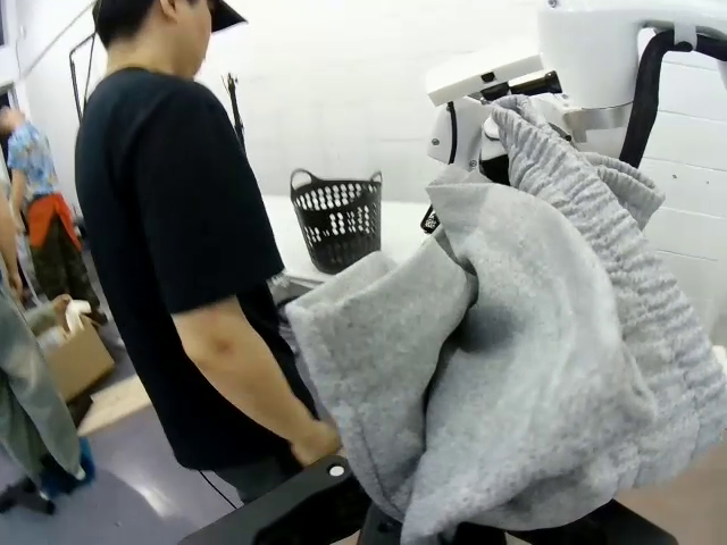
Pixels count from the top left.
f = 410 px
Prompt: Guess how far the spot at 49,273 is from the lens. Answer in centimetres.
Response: 233.1 cm

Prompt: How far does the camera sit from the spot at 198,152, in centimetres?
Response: 39.3 cm

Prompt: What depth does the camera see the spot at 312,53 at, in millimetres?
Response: 1810 mm

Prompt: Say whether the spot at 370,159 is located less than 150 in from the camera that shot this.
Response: yes

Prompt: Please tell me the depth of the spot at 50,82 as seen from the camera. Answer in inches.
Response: 117.1 in

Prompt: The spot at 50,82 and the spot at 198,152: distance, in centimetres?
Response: 440.2 cm

